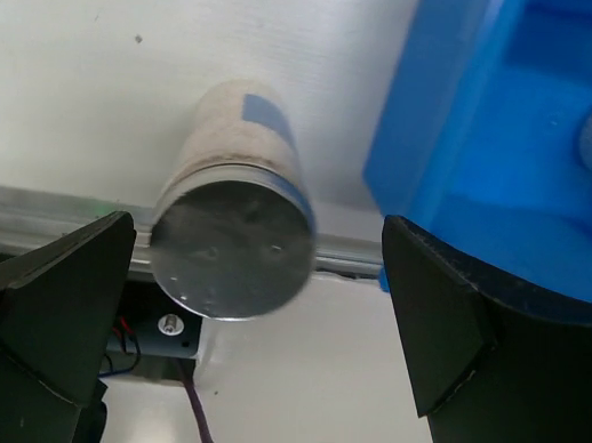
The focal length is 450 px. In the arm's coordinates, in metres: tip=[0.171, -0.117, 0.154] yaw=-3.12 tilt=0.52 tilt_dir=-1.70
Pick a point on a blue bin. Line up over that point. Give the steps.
Blue bin: pixel (520, 46)
Going straight down, the gripper lands at: (255, 223)
Offset right in the image ~ 0.166 m
Offset up in the image ~ 0.042 m
Image right, in the arm's axes = (cos(yaw), sin(yaw)) = (cos(-3.12), sin(-3.12)) = (-1.000, -0.022)
Image up, in the arm's axes = (-sin(yaw), cos(yaw)) = (0.022, -1.000)
Move = offset right * image right + offset up * image up = 0.166 * (-1.000, -0.022) + 0.042 * (0.022, -1.000) = (-0.165, -0.046) m
Goal = tip + move = (0.171, -0.117) + (-0.165, -0.046) = (0.006, -0.163) m
Distance to move = sqrt((-0.165)**2 + (-0.046)**2) = 0.171 m
Lined up before moving (within 0.02 m)? 0.171 >= 0.02, so no
